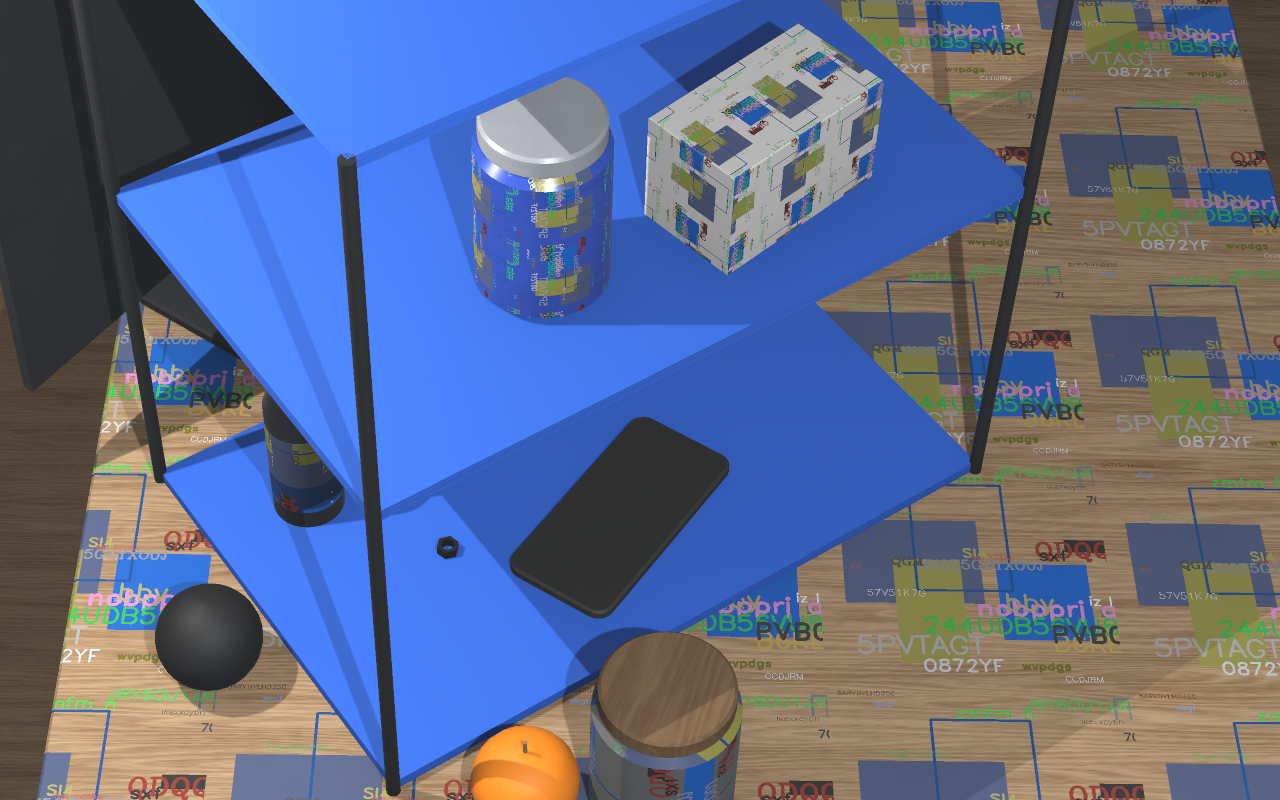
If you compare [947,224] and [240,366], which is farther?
[240,366]

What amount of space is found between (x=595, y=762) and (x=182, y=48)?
0.518m

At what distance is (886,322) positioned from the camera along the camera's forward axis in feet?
6.114

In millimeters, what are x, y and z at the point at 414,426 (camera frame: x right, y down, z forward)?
(-124, 15, 1432)

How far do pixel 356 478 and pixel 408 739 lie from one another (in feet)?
0.852

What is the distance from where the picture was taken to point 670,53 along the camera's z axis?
1.645 metres

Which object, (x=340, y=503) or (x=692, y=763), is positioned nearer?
(x=692, y=763)

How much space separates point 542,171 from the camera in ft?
4.591

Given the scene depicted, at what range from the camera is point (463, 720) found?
1.615 metres

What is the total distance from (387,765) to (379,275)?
11.68 inches

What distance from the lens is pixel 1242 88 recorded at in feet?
6.704

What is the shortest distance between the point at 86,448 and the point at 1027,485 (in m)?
1.283

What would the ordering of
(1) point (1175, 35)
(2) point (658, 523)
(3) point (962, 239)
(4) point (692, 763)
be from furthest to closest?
1. (1) point (1175, 35)
2. (3) point (962, 239)
3. (2) point (658, 523)
4. (4) point (692, 763)

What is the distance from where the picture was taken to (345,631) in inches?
65.26

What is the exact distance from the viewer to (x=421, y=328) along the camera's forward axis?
1.481 metres

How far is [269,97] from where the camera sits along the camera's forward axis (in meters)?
1.748

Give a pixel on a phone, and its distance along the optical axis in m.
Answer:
(619, 517), 1.716 m

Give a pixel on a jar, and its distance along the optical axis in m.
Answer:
[665, 722], 1.491 m

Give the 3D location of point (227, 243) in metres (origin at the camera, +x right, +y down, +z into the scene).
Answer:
(-0.241, -0.092, 1.521)
